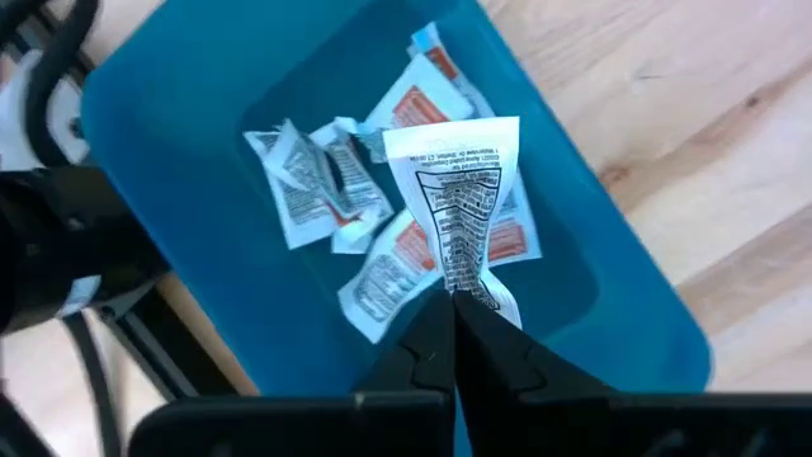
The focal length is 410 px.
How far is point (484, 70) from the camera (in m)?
0.158
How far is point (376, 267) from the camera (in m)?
0.182
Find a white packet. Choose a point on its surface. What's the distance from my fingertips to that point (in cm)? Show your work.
Where the fingertips would meet: pixel (447, 304), depth: about 11.0 cm
White packet: pixel (452, 158), depth: about 10.2 cm
Ahead = object depth - fingertip depth = 10.2 - 11.0 = -0.8 cm
Right of the fingertips: about 0.0 cm
Down from the fingertips: about -3.7 cm
Straight-line distance = sqrt(ahead^2 + right^2 + down^2) = sqrt((-0.8)^2 + 0.0^2 + (-3.7)^2) = 3.8 cm
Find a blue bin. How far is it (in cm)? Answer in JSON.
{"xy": [226, 67], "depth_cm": 16.1}
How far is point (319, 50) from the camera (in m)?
0.176
